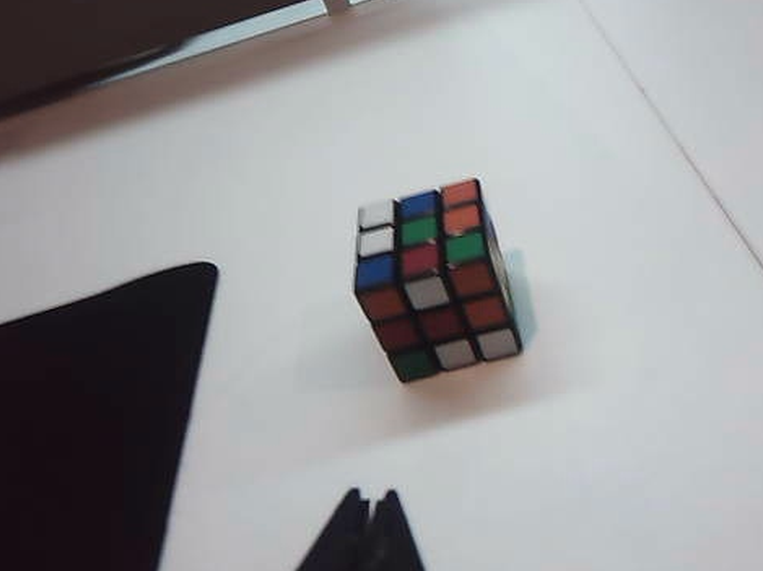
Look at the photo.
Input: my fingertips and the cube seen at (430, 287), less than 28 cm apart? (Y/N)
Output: Y
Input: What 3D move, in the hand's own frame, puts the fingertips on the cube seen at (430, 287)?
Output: left: 0.1 cm, down: 8.9 cm, forward: 17.8 cm
